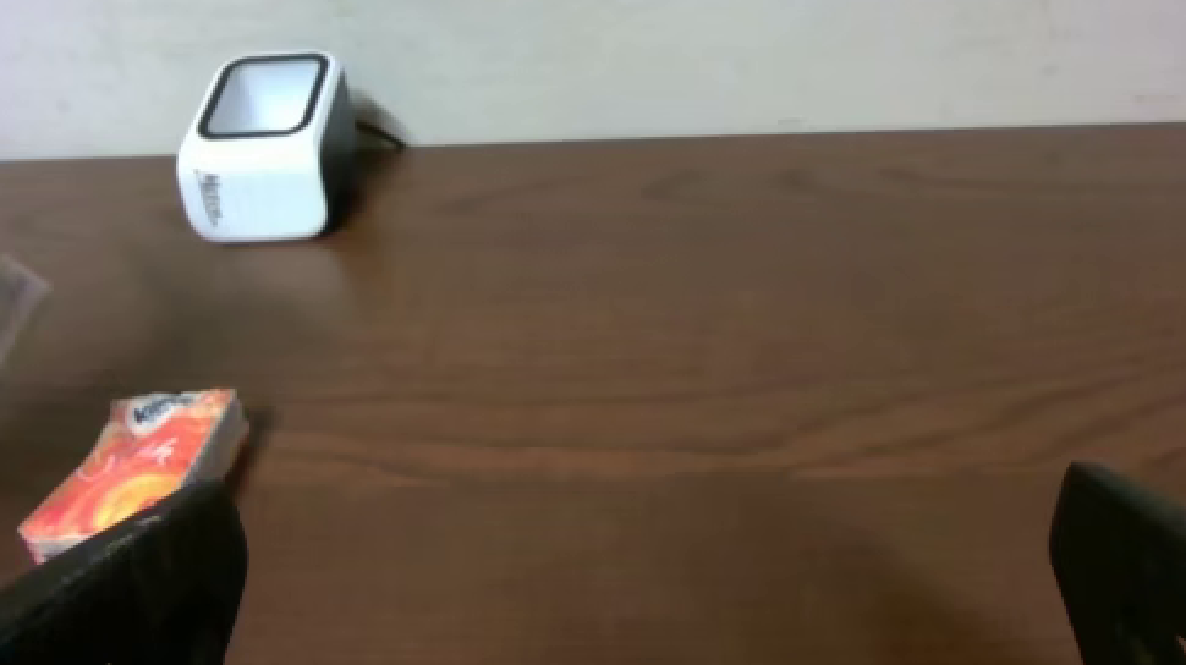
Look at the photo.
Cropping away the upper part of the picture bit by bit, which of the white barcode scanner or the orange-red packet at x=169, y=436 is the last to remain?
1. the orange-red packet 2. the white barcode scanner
1.

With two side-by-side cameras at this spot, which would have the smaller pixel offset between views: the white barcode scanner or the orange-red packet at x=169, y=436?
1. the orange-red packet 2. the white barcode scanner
2.

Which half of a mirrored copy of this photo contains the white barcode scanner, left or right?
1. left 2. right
2.

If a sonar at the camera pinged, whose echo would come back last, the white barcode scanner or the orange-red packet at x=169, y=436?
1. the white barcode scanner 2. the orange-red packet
1.

